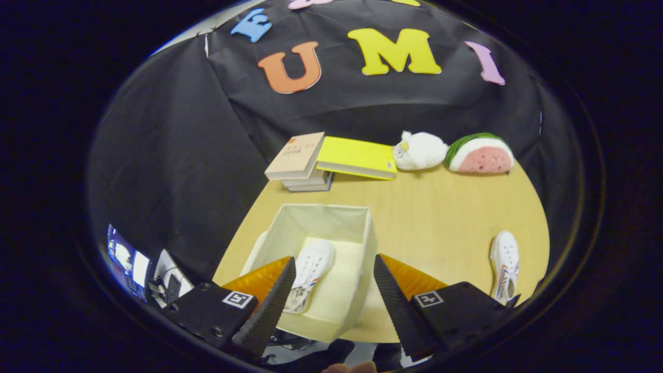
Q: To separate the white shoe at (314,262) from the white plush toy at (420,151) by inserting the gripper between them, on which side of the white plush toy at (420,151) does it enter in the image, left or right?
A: Left.
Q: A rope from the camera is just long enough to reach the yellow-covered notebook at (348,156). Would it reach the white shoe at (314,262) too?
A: Yes.
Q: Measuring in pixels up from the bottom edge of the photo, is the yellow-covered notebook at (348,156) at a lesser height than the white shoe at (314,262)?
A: No.
